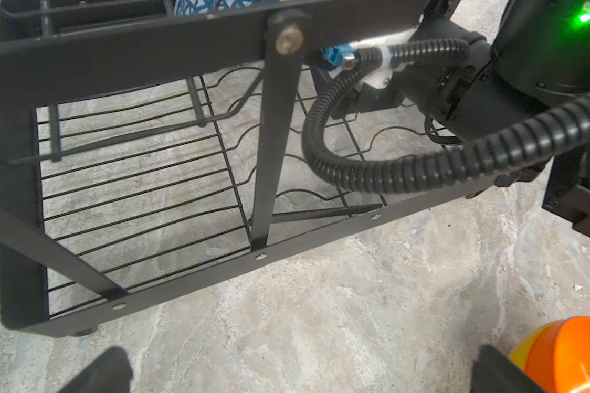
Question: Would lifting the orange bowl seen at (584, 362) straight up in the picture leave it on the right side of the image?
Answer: yes

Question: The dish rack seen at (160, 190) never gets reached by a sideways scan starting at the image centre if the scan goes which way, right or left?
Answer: right

